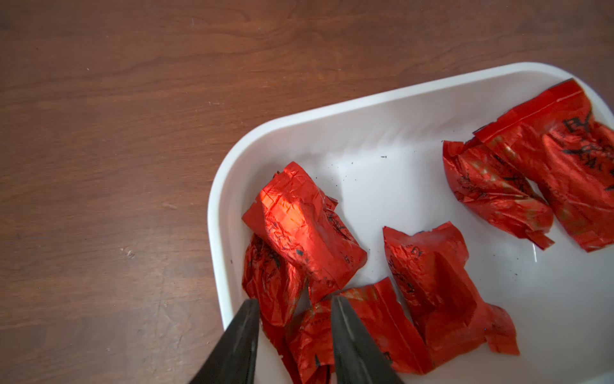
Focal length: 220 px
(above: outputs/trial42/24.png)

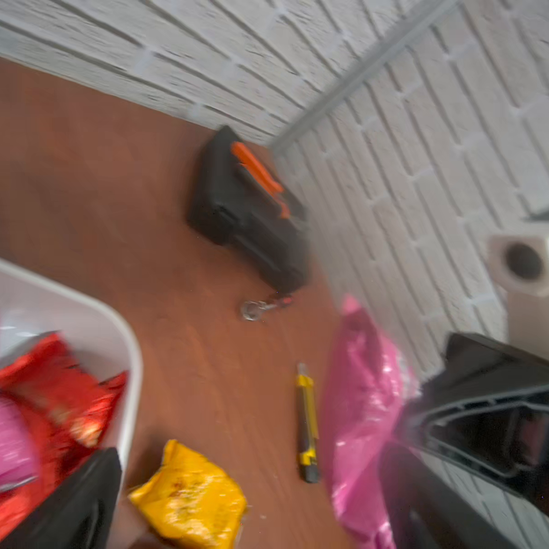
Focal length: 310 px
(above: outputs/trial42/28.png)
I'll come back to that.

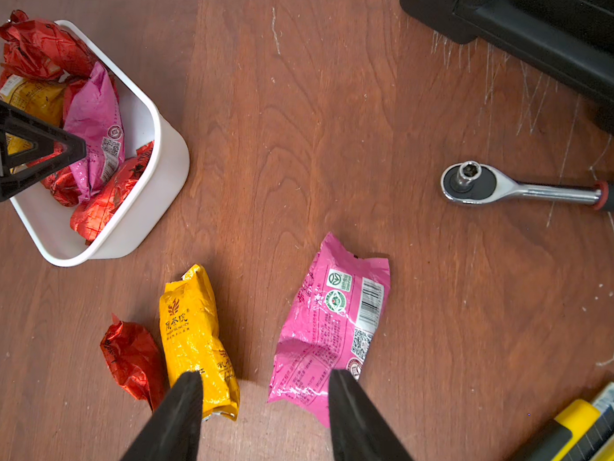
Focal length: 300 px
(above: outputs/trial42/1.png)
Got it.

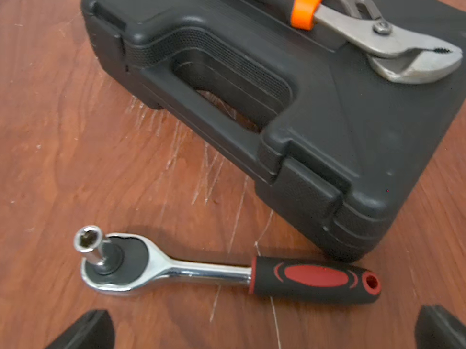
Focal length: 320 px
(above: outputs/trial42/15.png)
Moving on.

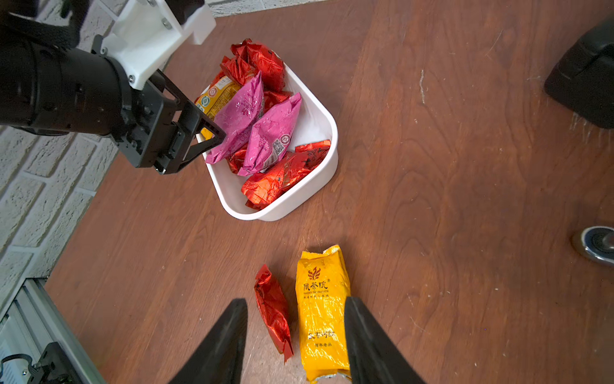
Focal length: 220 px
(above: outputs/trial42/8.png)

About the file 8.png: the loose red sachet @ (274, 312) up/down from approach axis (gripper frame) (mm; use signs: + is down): 110
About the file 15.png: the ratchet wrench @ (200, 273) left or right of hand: left
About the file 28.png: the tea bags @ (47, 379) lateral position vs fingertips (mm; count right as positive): -149
